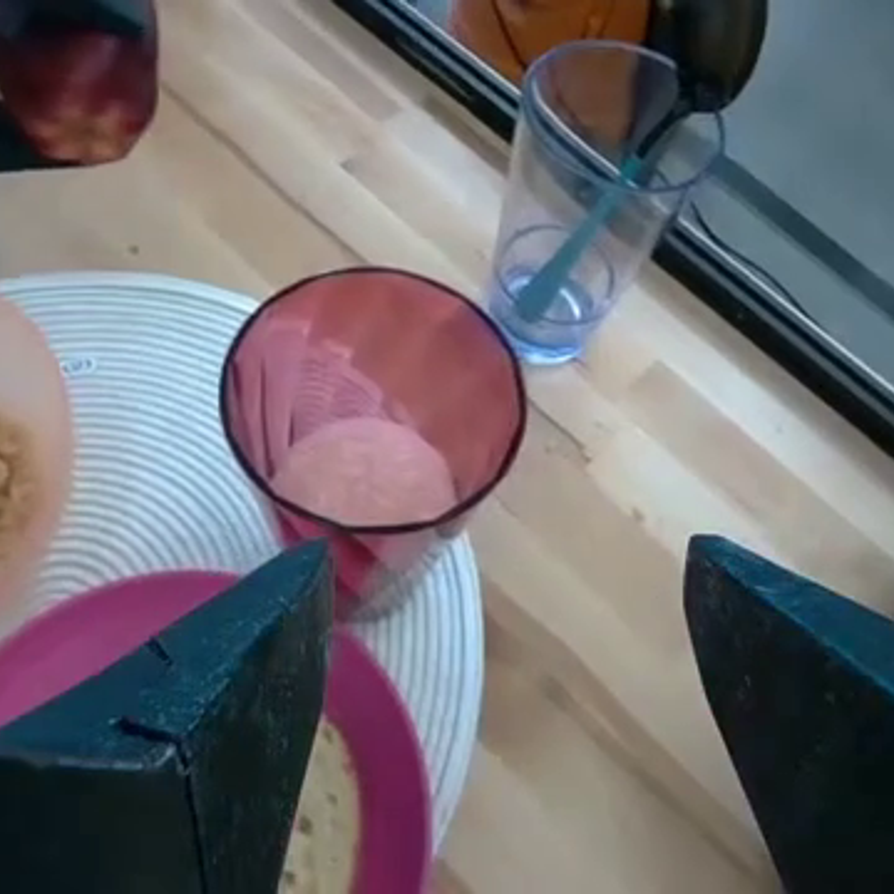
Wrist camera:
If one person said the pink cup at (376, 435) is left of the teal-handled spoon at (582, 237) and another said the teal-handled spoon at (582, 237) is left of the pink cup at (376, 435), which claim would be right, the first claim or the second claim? the first claim
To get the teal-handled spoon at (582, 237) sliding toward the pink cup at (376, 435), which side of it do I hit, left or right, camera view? right
